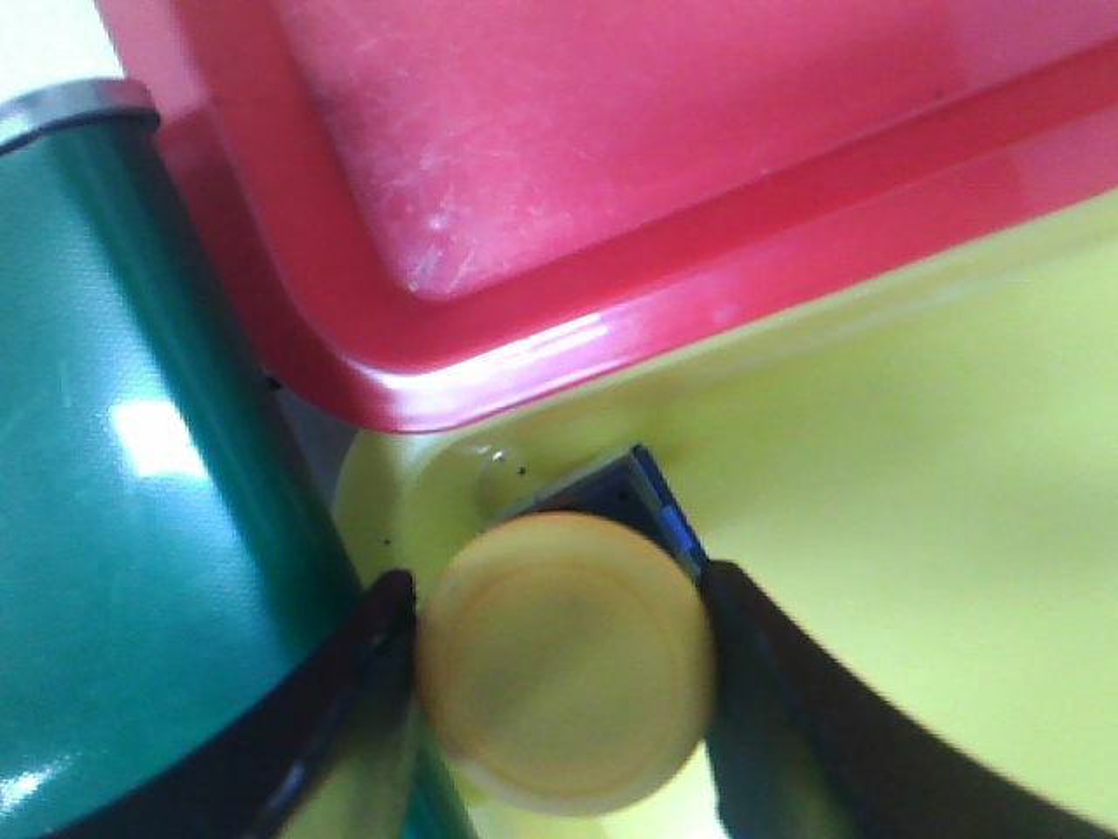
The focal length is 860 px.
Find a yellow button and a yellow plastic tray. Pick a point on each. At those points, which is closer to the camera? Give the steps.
Yellow button: at (565, 651), depth ~ 10.2 cm
Yellow plastic tray: at (895, 446), depth ~ 18.6 cm
Comparison: 10.2 < 18.6
Answer: yellow button
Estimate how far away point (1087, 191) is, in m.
0.144
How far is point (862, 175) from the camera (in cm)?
15.8
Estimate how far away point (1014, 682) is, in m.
0.193
